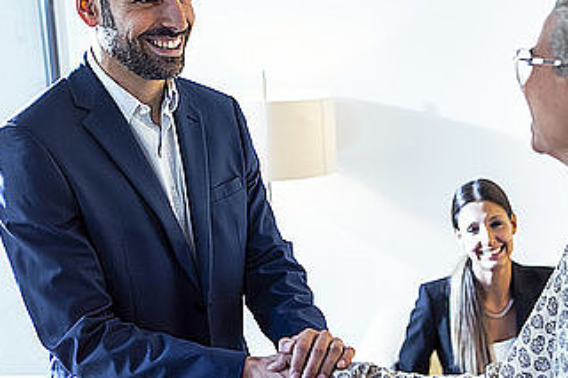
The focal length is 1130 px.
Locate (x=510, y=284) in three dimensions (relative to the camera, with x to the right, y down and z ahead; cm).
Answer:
(74, 32, 369)

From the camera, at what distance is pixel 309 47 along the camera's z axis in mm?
4283

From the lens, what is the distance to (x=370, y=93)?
13.9ft

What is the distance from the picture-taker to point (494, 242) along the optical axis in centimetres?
360

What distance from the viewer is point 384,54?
421 cm

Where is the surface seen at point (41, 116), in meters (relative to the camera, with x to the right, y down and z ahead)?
(-0.40, -0.12, 1.93)

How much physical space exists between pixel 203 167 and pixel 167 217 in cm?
15

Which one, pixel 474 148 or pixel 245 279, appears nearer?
pixel 245 279

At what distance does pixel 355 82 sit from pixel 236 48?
48 cm

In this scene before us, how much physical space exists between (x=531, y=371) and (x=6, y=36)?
10.3 ft

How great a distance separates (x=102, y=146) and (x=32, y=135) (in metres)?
0.12

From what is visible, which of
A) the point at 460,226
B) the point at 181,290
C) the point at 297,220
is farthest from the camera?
the point at 297,220

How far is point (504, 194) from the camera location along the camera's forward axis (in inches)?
151

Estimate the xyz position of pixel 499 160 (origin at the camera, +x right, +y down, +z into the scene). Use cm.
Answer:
(80, -11, 416)

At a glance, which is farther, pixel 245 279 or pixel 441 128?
pixel 441 128

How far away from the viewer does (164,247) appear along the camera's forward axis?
1.96 metres

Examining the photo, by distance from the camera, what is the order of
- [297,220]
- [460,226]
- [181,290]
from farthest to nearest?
[297,220] > [460,226] > [181,290]

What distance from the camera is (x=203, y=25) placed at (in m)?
4.40

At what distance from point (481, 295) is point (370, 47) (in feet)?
3.56

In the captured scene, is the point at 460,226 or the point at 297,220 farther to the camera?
the point at 297,220

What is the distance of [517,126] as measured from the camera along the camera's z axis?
413 cm

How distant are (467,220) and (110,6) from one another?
1.94 m

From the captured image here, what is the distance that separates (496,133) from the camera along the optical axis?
4148 mm
